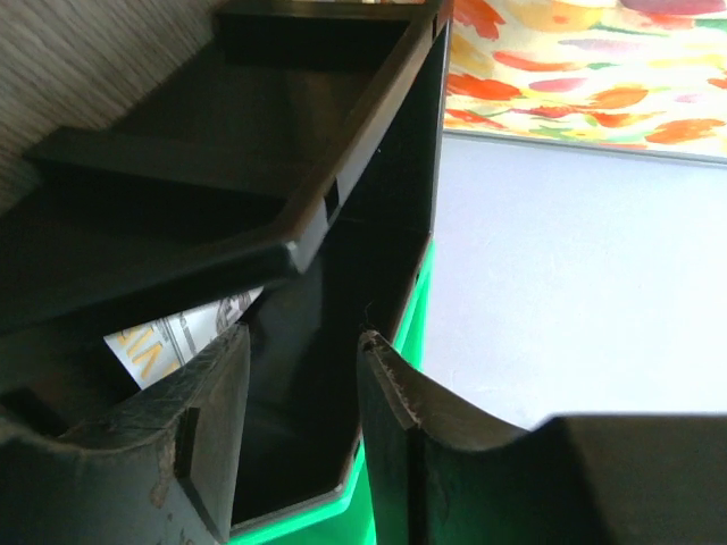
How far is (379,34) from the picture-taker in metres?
0.15

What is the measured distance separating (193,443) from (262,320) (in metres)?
0.14

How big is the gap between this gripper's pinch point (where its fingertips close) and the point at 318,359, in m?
0.06

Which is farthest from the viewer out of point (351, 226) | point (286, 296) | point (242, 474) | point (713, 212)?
point (713, 212)

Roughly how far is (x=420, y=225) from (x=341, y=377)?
0.09 metres

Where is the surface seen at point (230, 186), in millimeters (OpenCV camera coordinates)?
(-27, -17, 98)

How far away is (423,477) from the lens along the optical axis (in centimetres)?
6.2

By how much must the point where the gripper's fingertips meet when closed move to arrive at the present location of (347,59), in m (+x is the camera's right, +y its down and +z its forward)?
(0.014, -0.084, 0.002)

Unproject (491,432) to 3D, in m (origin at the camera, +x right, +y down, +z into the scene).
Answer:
(0.018, 0.023, 0.072)

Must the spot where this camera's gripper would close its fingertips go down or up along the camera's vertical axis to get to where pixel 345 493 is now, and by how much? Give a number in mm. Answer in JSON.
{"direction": "down", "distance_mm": 57}

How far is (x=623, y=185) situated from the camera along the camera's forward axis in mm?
654

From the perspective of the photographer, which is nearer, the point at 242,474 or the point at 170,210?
the point at 170,210

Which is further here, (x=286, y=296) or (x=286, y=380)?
(x=286, y=296)

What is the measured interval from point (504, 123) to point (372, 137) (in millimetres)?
222

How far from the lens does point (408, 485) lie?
7.1 cm

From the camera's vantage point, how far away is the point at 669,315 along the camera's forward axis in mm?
603

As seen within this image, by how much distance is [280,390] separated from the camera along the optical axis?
7.56 inches

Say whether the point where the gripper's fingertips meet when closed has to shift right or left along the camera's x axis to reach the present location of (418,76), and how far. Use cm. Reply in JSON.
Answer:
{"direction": "right", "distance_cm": 3.8}

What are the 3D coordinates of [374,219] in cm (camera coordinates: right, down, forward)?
(0.5, -2.6, 24.6)

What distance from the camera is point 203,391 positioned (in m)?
0.09

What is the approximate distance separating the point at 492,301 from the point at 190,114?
0.55 metres

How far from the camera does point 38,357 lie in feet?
0.29

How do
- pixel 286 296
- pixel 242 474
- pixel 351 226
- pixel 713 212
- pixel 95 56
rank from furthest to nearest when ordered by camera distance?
1. pixel 713 212
2. pixel 351 226
3. pixel 286 296
4. pixel 242 474
5. pixel 95 56

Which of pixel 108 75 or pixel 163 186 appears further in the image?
pixel 108 75

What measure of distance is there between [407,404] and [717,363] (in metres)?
0.63

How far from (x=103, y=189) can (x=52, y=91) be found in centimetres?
3.1

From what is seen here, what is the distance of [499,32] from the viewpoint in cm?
18.1
